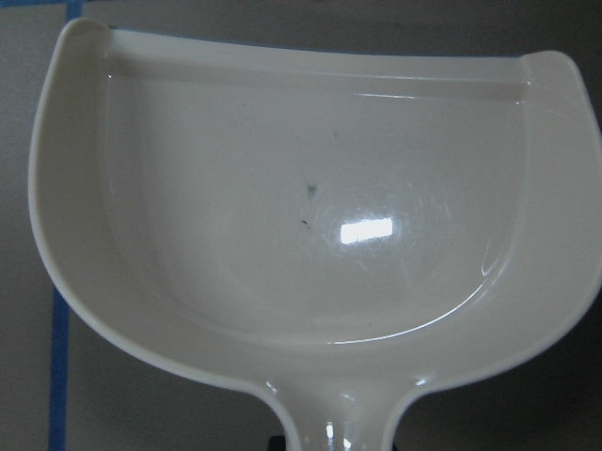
Please tell me the depth of the point at column 199, row 277 as seen from the camera.
1. 101 mm 2. 322 mm 3. 219 mm 4. 148 mm
3. 219 mm

Please tell me the depth of the point at column 104, row 381 as seen from the camera.
1. 252 mm 2. 429 mm
1. 252 mm

Please tell me the depth of the point at column 545, row 298 as seen from the camera.
1. 50 mm 2. 78 mm 3. 123 mm 4. 194 mm
4. 194 mm

Please tell me the depth of the point at column 75, row 63 as seen from the camera.
1. 100 mm 2. 150 mm 3. 224 mm 4. 67 mm
3. 224 mm

